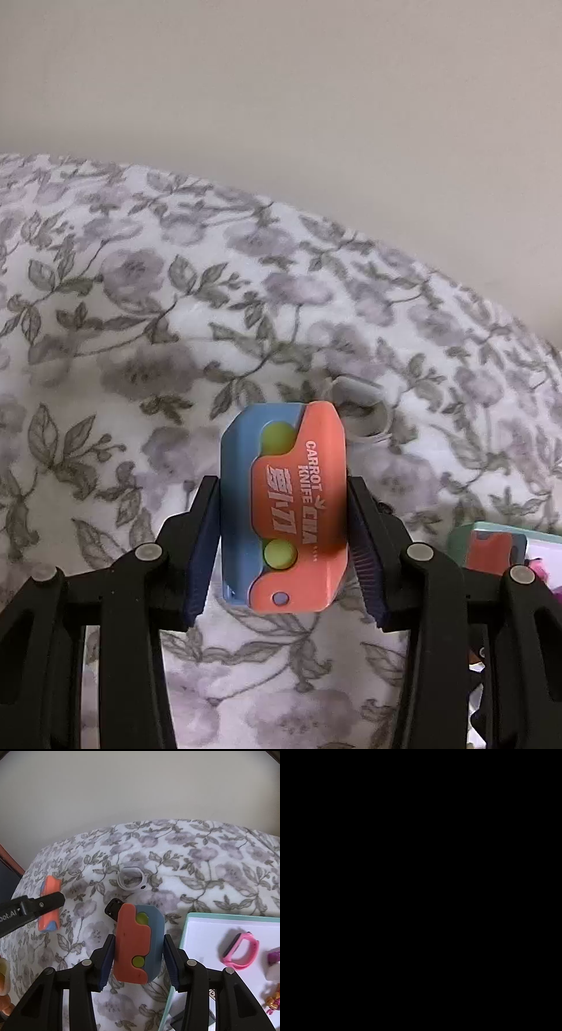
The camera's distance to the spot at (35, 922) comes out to 306 millimeters.
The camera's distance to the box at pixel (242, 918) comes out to 151 millimeters.
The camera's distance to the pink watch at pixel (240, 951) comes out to 144 millimeters.
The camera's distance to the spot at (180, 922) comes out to 202 millimeters.
